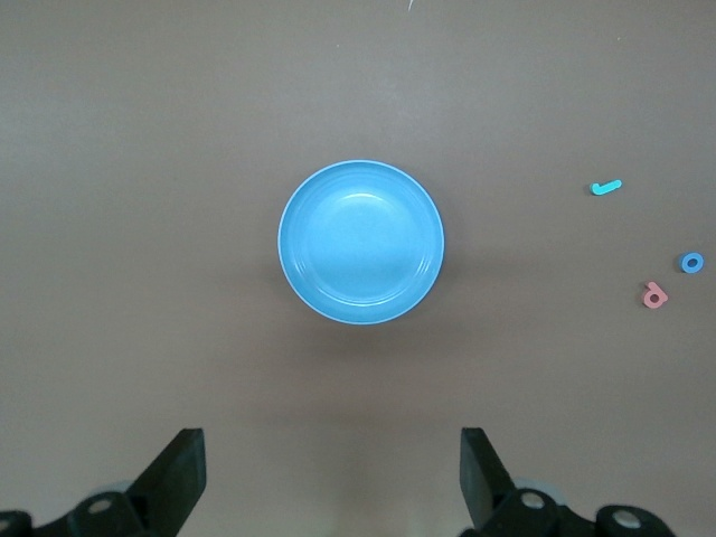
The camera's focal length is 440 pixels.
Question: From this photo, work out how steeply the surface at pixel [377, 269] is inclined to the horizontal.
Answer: 2 degrees.

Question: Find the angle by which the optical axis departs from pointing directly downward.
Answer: 13 degrees.

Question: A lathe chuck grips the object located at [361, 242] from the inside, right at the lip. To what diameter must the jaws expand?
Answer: 19 centimeters.

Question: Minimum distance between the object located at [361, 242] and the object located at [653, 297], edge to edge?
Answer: 25 centimeters.

